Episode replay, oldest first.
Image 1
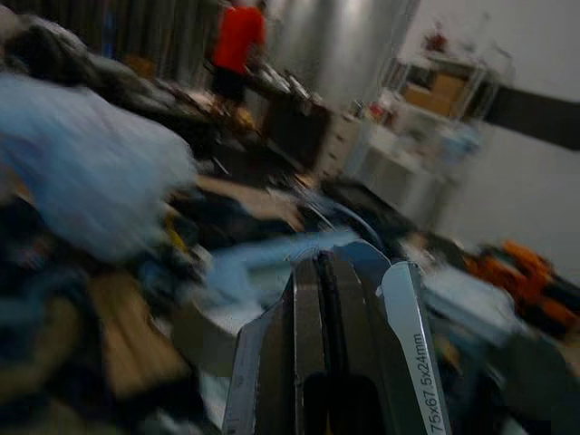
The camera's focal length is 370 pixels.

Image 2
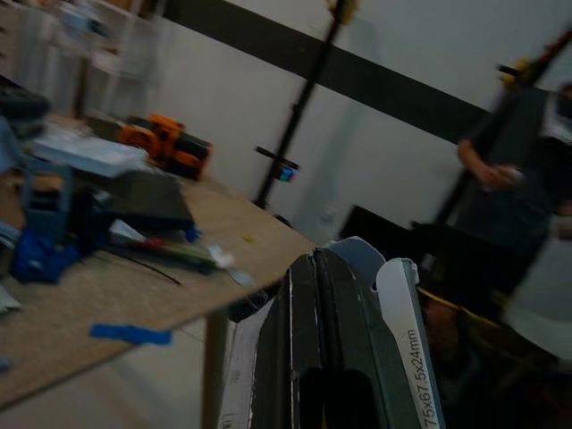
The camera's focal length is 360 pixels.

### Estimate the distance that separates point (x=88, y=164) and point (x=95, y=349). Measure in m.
roughly 0.317 m

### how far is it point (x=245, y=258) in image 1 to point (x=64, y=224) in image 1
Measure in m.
roughly 0.161 m

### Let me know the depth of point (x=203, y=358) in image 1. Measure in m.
roughly 0.272 m

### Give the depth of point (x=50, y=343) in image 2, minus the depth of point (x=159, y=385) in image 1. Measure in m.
0.058 m

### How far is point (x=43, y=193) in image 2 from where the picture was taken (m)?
roughly 0.421 m

